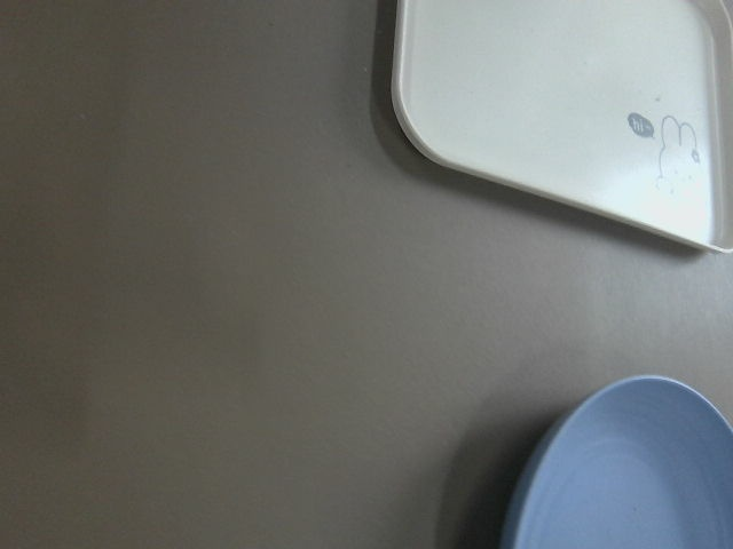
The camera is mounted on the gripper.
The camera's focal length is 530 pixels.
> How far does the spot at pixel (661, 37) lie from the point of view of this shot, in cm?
40.1 cm
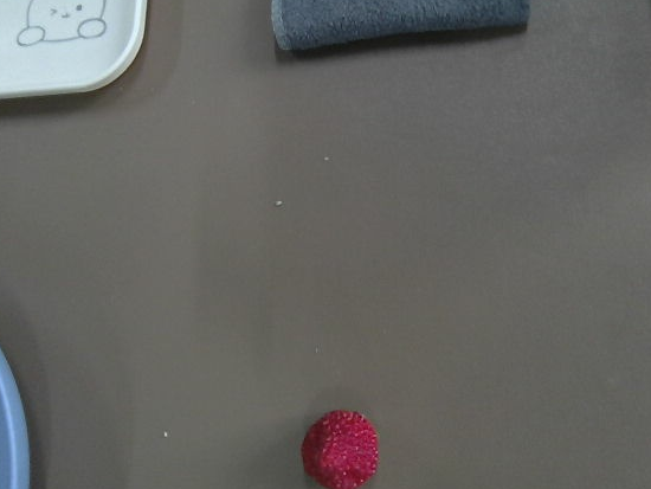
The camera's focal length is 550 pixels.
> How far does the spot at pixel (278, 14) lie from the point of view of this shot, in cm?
26.5 cm
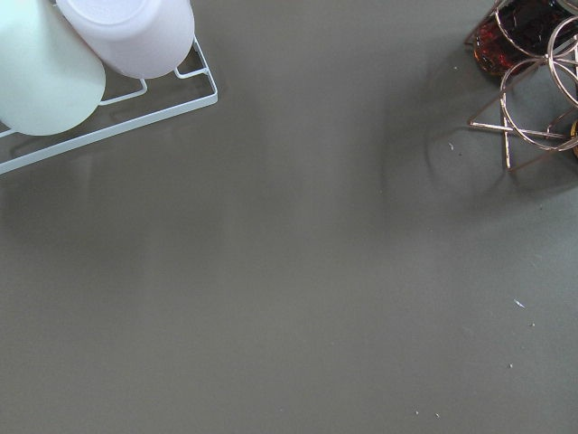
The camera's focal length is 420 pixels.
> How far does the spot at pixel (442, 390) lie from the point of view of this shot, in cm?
35.7 cm
